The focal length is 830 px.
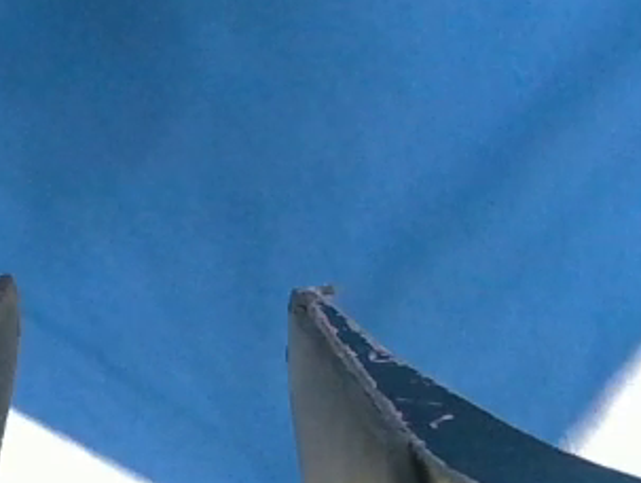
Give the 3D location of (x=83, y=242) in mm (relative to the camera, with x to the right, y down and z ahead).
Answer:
(-62, 0, 209)

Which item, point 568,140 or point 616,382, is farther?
point 616,382

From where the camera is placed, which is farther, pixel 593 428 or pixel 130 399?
pixel 593 428

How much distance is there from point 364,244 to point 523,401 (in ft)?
0.299

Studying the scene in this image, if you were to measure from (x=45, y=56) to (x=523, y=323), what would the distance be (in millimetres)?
171

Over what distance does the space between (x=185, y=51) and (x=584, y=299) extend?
15.7 cm

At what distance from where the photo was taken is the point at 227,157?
0.703 ft

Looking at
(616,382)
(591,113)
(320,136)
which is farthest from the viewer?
(616,382)

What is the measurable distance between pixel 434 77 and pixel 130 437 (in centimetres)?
13.4

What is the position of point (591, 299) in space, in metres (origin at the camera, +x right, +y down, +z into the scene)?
(0.085, 0.018, 0.284)

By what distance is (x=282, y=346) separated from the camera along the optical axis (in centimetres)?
24.6

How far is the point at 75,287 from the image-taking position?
214 mm

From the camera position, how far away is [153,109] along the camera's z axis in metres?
0.201

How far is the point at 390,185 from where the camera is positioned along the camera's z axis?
23.6 cm

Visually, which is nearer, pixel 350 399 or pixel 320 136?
pixel 350 399

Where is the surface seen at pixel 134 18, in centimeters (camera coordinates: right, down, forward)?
(-4.4, -5.3, 19.0)

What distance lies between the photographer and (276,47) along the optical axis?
0.677 ft

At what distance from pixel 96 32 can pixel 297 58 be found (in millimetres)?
51

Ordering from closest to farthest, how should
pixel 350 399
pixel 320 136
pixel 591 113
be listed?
pixel 350 399 < pixel 320 136 < pixel 591 113

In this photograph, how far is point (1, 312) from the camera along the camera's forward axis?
0.426 feet

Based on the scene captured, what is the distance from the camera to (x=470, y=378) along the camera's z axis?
0.279 metres

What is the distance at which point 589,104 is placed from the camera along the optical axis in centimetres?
24.9

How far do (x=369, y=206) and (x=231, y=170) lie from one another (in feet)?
0.140
